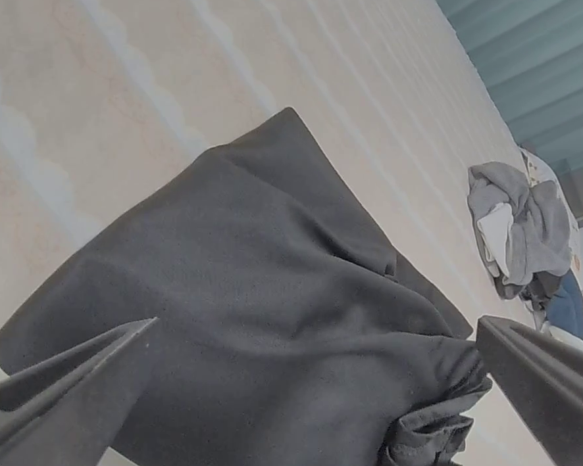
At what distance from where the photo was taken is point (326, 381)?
0.628ft

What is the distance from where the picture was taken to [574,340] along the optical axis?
55.3 cm

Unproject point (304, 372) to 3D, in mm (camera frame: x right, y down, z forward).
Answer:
(6, 76, 184)

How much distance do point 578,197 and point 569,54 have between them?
0.691 m

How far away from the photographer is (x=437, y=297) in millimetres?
305

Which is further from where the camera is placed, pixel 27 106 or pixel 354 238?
pixel 354 238

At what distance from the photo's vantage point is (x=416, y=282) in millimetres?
294

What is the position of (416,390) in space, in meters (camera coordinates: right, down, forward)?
(0.091, 0.123, 0.244)

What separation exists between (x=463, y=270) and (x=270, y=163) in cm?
32.7

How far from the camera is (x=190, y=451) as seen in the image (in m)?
0.137

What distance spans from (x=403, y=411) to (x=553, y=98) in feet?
5.557

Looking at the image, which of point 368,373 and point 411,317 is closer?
point 368,373

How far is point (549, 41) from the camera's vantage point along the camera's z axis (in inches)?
42.81

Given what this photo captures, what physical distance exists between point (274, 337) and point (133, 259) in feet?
0.260

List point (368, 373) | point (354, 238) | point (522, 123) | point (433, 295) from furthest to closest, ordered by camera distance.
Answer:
1. point (522, 123)
2. point (433, 295)
3. point (354, 238)
4. point (368, 373)

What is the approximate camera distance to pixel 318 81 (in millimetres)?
284

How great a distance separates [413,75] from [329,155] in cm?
33.1

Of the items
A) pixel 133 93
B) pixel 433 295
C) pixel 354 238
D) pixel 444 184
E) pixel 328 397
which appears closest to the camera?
pixel 133 93

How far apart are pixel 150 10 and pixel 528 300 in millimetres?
776

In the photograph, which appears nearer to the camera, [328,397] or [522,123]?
[328,397]

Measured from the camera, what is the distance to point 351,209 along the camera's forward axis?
0.242m

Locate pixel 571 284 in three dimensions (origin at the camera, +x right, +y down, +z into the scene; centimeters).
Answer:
(57.3, 13.6, 58.4)

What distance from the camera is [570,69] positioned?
3.671 ft
